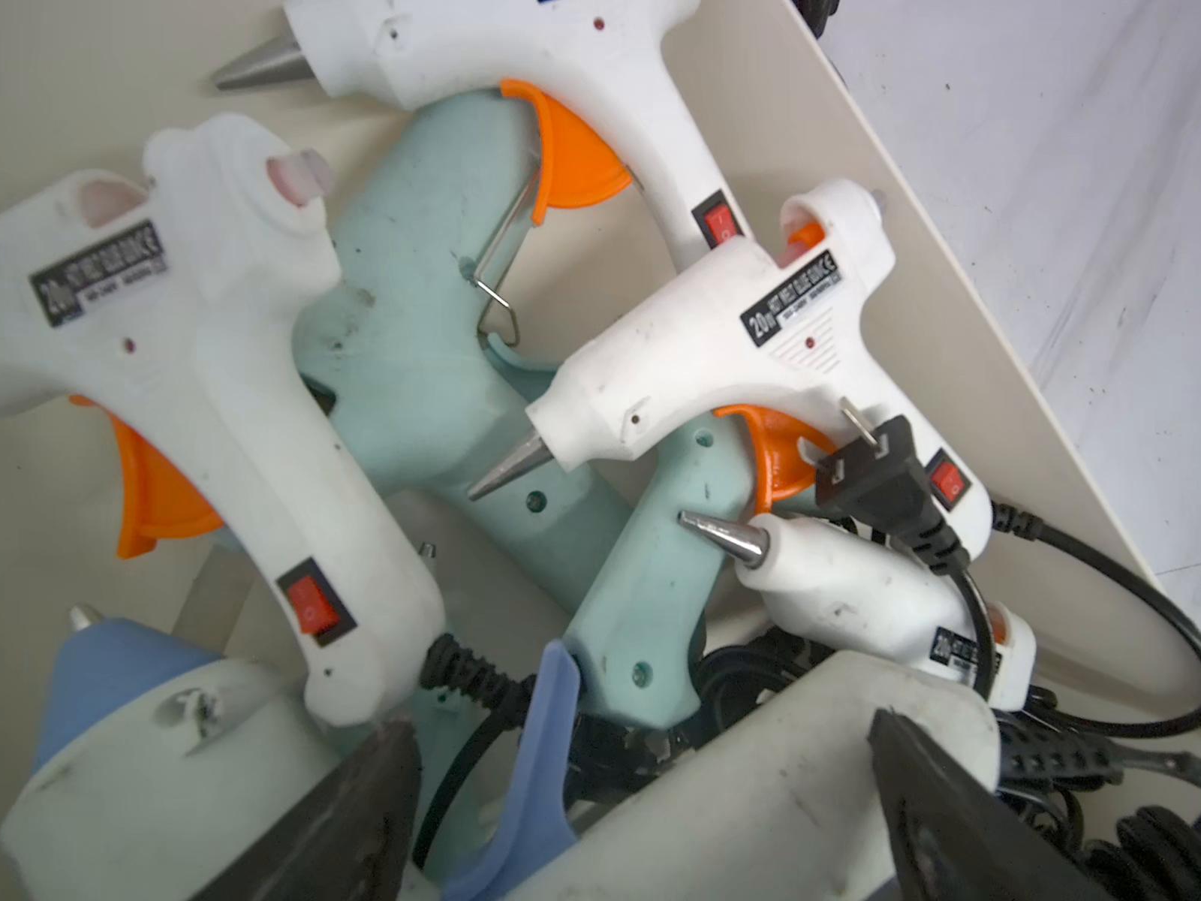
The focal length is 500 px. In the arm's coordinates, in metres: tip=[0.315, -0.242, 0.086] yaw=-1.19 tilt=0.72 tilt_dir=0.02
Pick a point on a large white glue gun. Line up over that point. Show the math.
Large white glue gun: pixel (402, 51)
Spot straight below the gripper: (610, 719)
Error right in the image ≈ -0.051 m
Error up in the image ≈ 0.134 m
Image right, in the arm's axes = (cos(yaw), sin(yaw)) = (cos(-1.19), sin(-1.19)) = (0.372, -0.928)
Image up, in the arm's axes = (-sin(yaw), cos(yaw)) = (0.928, 0.372)
Move = error right × image right + error up × image up = -0.051 × (0.372, -0.928) + 0.134 × (0.928, 0.372) = (0.105, 0.097) m
New position = tip + move = (0.315, -0.242) + (0.105, 0.097) = (0.420, -0.145) m
Length of the move = √(0.105² + 0.097²) = 0.143 m
Lined up already (within 0.02 m)? 0.143 ≥ 0.02, so no
